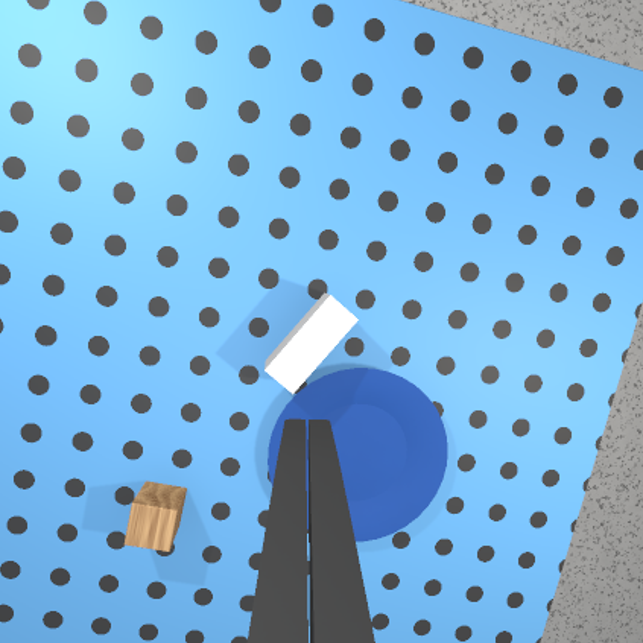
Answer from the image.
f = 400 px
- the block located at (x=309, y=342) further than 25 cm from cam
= yes
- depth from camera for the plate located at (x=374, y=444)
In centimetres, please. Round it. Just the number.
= 45
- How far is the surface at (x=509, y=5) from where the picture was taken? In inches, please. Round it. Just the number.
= 41
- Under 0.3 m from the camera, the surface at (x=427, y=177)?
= no
